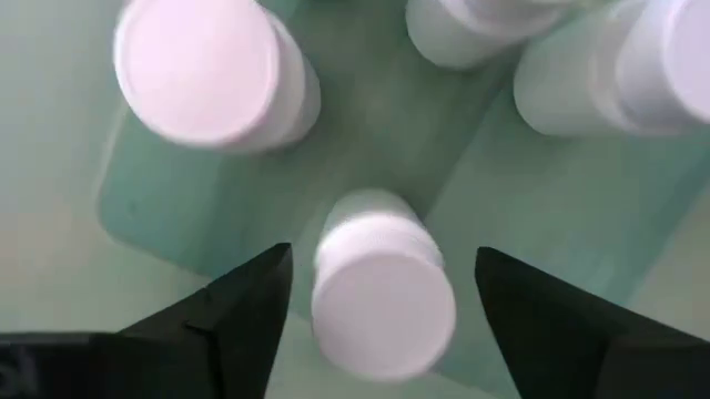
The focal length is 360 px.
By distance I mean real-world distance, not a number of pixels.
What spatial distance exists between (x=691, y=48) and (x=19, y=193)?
247 mm

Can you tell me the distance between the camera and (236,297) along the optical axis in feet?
0.233

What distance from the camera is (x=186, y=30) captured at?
0.085 meters

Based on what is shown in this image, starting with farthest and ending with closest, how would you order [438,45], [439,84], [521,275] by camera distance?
[439,84]
[438,45]
[521,275]

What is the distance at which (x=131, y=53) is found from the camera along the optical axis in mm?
85

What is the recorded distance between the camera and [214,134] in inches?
3.55

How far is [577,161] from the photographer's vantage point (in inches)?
6.31

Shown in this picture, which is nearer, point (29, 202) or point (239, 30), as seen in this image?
point (239, 30)

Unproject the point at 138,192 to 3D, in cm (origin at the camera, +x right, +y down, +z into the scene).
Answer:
(-10.0, -0.5, 16.3)

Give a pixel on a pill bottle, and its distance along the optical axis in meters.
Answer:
(379, 290), 0.088 meters

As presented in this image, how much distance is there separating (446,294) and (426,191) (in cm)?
8.1

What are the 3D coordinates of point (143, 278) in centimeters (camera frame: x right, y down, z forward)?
(-10.1, 3.6, 16.9)

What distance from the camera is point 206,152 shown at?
16.0 cm

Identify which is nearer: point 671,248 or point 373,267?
point 373,267

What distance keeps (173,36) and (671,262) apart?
0.725 ft

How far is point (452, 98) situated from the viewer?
0.156 metres

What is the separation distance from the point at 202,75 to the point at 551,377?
10.2 centimetres

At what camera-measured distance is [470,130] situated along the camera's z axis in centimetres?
15.8
